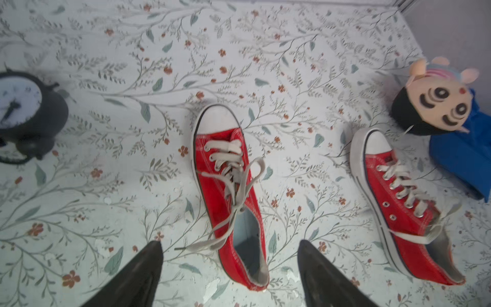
Q1. How much further along its pointing direction must the tool tip go to reach the level of the alarm clock at (33, 107) in cm? Roughly is fine.
A1. 16 cm

Q2. In the hand cam, gripper up or down to aim squarely at the alarm clock at (33, 107)?
A2. Up

Q3. What is the lateral distance, with direction, from the gripper tips to the shoe at (415, 240) in cm? Roughly is fine.
A3. Right by 28 cm

Q4. How much approach distance remains between the fingertips and the shoe at (415, 240) in cm? Roughly is fine.
A4. 12 cm

Q5. The alarm clock at (33, 107) - right of the hand or not?
A5. No

